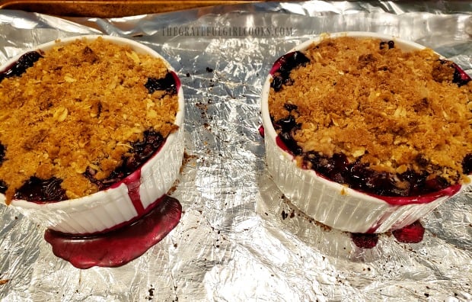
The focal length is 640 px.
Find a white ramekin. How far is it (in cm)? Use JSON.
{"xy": [336, 194], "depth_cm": 27.5}
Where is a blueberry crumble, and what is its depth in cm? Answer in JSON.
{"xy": [374, 116], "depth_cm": 28.4}
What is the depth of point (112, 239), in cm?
31.3
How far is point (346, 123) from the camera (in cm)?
28.4
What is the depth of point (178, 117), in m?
0.295
